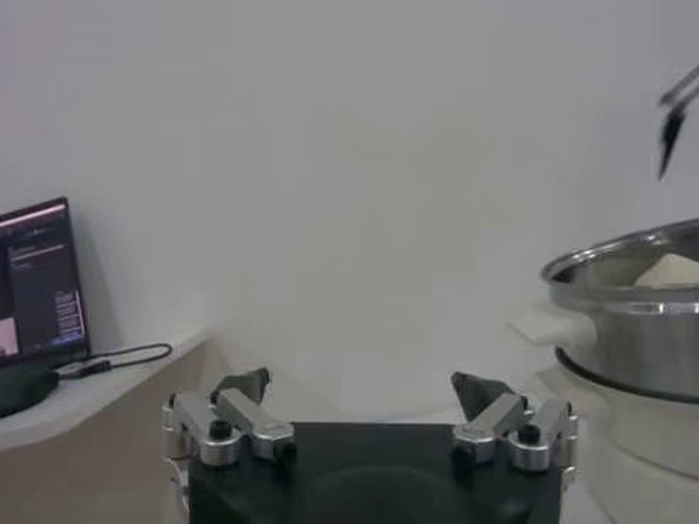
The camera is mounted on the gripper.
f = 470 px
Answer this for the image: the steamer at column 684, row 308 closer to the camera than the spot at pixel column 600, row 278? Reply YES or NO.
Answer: YES
